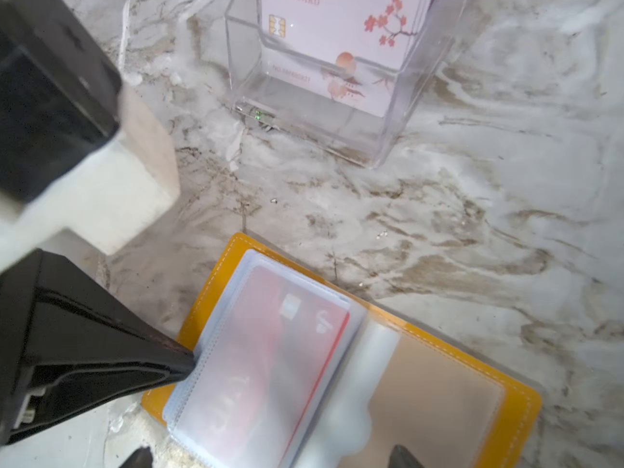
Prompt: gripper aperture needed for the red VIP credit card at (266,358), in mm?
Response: I'd estimate 60 millimeters.

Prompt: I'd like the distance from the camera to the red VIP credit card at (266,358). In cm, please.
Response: Close to 15.7 centimeters.

